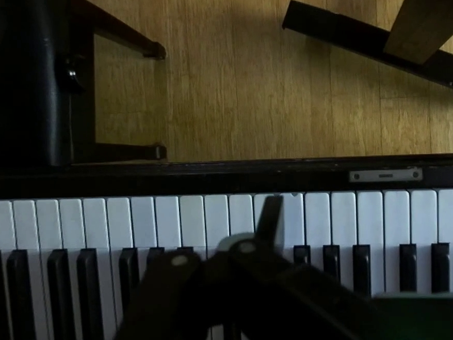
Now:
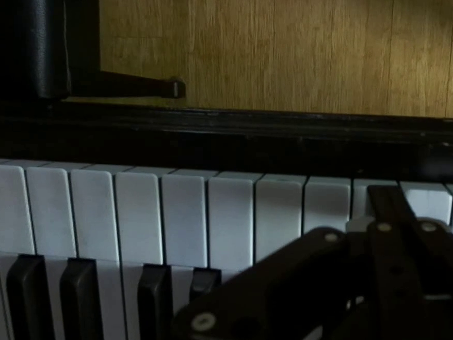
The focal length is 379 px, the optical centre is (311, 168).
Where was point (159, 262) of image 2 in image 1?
[131, 246]
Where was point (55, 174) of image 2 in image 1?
[74, 202]
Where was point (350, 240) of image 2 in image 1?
on the gripper
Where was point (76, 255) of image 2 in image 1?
[85, 246]
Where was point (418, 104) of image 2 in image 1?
[358, 150]
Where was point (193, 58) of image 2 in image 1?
[172, 126]
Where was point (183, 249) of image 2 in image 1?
[143, 238]
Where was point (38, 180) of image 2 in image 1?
[65, 206]
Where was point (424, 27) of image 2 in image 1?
[357, 89]
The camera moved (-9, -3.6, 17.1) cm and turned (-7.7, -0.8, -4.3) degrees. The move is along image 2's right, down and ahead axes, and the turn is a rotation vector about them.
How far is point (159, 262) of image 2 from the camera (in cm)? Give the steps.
In image 1: (131, 246)
Lens distortion: small
Without the rotation = (131, 246) rotated by (7.7, 0.8, 4.3) degrees = (137, 181)
Shift in y = 181 - 262 = -81 px
Pixels from centre = 181 - 168 = 13 px
Depth = (focal length · move down - pixels from centre · move ahead) / shift = (379 · (-3.6) - 13 · 17.1) / (-81) = (-1364.4 - 222.3) / (-81) = -1586.7 / (-81) = 19.6 cm
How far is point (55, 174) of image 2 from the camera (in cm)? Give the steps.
In image 1: (74, 202)
Lens distortion: small
Without the rotation = (74, 202) rotated by (7.7, 0.8, 4.3) degrees = (81, 133)
Shift in y = 133 - 174 = -41 px
Pixels from centre = 133 - 168 = -35 px
Depth = (focal length · move down - pixels from centre · move ahead) / shift = (379 · (-3.6) - (-35) · 17.1) / (-41) = (-1364.4 - (-598.5)) / (-41) = -765.9 / (-41) = 18.7 cm
